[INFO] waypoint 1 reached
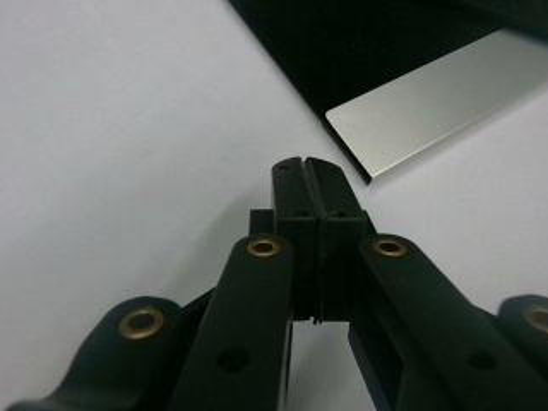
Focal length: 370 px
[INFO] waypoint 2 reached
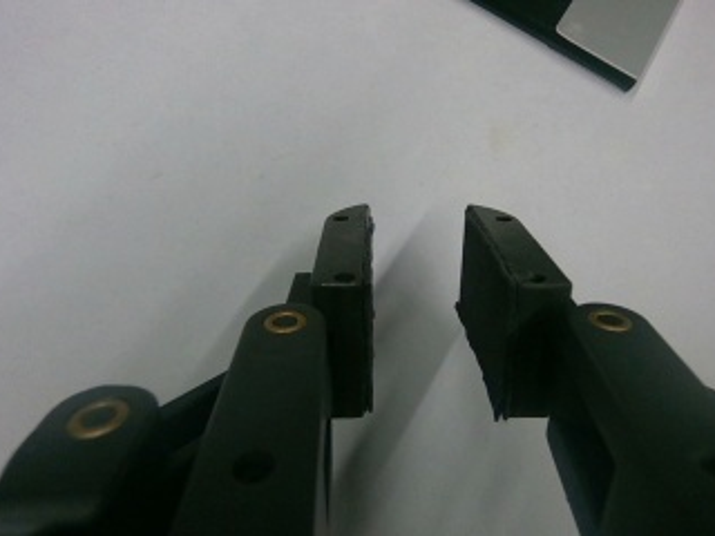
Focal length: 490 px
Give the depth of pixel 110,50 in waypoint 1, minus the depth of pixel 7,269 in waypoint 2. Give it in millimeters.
30
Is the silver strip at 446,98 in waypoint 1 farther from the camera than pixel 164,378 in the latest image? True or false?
True
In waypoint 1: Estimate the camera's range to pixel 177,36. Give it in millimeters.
148
